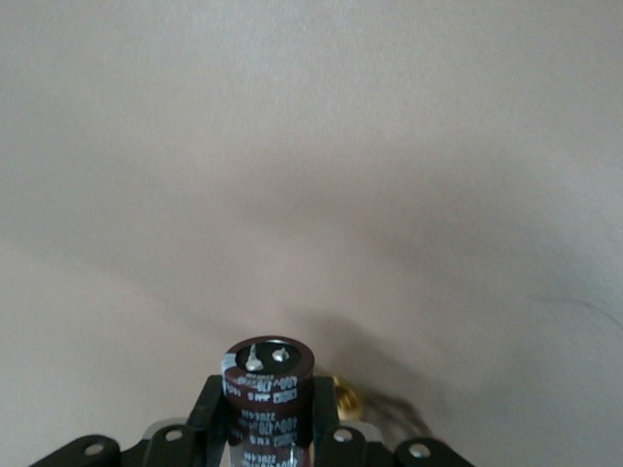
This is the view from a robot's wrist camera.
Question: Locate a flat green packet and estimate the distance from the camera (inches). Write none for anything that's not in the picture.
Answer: none

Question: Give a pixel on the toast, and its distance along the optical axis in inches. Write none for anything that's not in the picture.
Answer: none

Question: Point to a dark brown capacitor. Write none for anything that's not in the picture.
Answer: (x=268, y=409)

